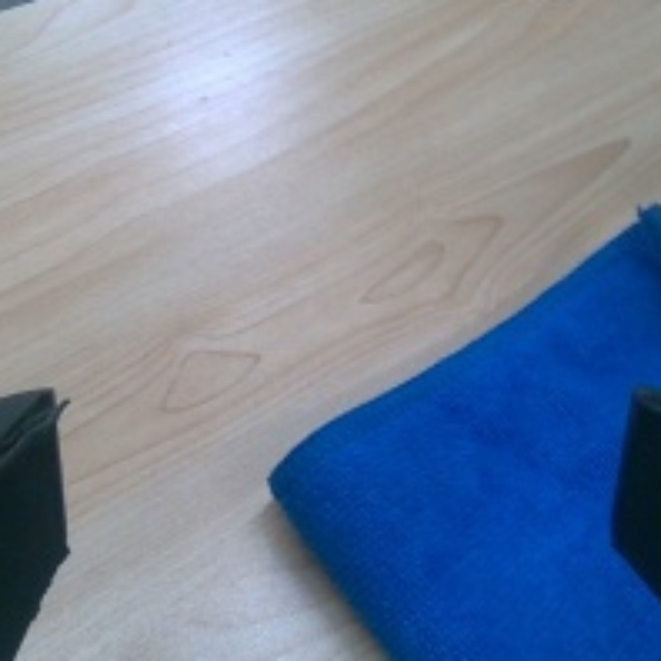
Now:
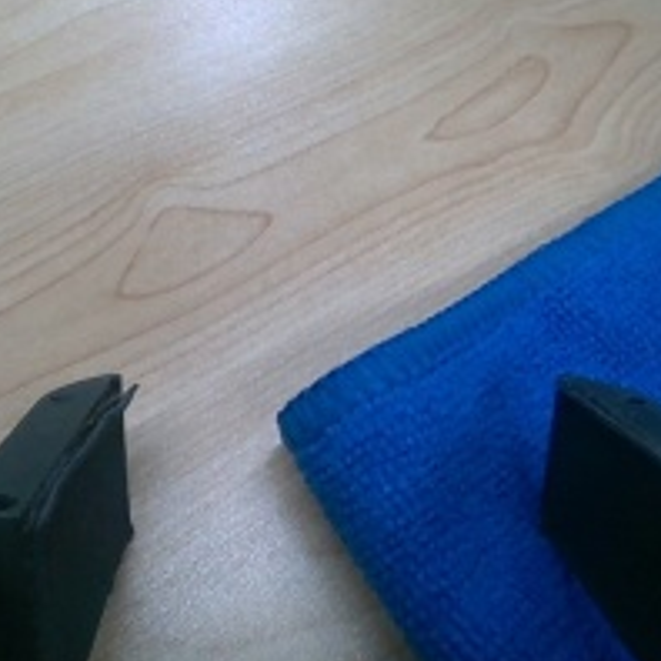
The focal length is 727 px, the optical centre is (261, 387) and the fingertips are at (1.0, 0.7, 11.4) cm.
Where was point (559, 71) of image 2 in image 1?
[450, 252]
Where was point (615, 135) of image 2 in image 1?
[487, 296]
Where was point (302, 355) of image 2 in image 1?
[282, 444]
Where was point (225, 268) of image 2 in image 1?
[230, 391]
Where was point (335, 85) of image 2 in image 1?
[301, 265]
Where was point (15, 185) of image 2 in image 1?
[93, 337]
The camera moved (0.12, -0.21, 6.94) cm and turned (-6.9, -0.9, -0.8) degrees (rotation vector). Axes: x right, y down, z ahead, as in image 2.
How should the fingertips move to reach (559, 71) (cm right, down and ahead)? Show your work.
Same point in image 1: (450, 252)
Lens distortion: small
Corrected for the turn = (450, 252) rotated by (6.9, 0.9, 0.8) degrees = (471, 161)
Disparity in y = 161 − 71 = 90 px
Pixels from centre = 161 − 387 = -226 px
Depth = (focal length × move down − pixels from centre × move ahead) / disparity = (727 × (-0.21) − (-226) × 6.94) / 90 = (-152.67 − (-1568.44)) / 90 = 1415.77 / 90 = 15.7 cm
Right of the camera = (x − centre x) × depth / focal length = (559 − 261) × 15.7 / 727 = 6.4 cm
Down from the camera = (y − centre y) × depth / focal length = (71 − 387) × 15.7 / 727 = -6.8 cm
Offset = (right, down, depth) − fingertips = (6.4, -6.8, 15.7) − (1.0, 0.7, 11.4) = (5.4, -7.5, 4.3) cm
Would the fingertips close on that exact spot? no
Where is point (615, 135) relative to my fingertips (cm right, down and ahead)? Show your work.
Same point in image 1: (487, 296)
Lens distortion: small
Corrected for the turn = (487, 296) rotated by (6.9, 0.9, 0.8) degrees = (507, 208)
Disparity in x = 507 − 615 = -108 px
Pixels from centre = 507 − 261 = 246 px
Depth = (focal length × move right − pixels from centre × move ahead) / disparity = (727 × 0.12 − 246 × 6.94) / (-108) = (87.24 − 1707.24) / (-108) = -1620 / (-108) = 15.0 cm
Right of the camera = (x − centre x) × depth / focal length = (615 − 261) × 15.0 / 727 = 7.3 cm
Down from the camera = (y − centre y) × depth / focal length = (135 − 387) × 15.0 / 727 = -5.2 cm
Offset = (right, down, depth) − fingertips = (7.3, -5.2, 15.0) − (1.0, 0.7, 11.4) = (6.3, -5.9, 3.6) cm
Would the fingertips close on that exact spot? no
